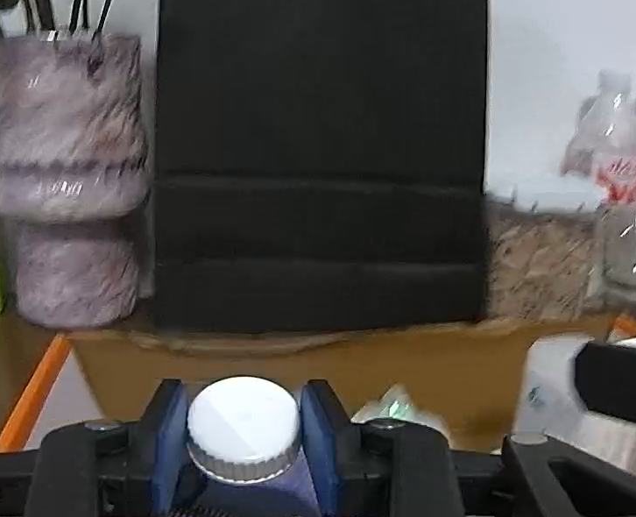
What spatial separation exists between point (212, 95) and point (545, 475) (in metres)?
0.431

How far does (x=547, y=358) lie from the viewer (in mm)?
298

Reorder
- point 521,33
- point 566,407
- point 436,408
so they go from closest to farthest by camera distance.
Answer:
1. point 566,407
2. point 436,408
3. point 521,33

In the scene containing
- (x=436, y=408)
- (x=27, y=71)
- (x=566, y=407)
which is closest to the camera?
(x=566, y=407)

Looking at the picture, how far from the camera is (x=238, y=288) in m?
0.508

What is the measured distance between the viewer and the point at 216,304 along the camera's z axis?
0.509 metres

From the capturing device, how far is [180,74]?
47.0 cm

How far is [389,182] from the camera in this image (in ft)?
1.622

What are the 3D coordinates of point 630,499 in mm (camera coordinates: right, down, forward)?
(45, 34, 81)

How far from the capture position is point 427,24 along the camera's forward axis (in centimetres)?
46.3

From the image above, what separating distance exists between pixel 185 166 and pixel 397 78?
0.173 metres

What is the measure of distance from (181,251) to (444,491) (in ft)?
1.427

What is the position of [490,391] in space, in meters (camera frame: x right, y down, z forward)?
(0.104, 0.079, 0.377)

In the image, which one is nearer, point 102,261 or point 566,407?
point 566,407

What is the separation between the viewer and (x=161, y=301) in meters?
0.506

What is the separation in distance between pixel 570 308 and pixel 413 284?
150 mm

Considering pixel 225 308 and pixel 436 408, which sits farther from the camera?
pixel 225 308

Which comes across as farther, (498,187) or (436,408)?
(498,187)

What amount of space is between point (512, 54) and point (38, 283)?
47.5 cm

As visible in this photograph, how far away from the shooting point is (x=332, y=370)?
1.175 feet

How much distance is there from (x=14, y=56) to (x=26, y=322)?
22.6 cm

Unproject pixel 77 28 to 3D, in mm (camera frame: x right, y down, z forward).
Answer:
(-181, -176, 453)

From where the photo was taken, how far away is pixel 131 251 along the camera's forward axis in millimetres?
538
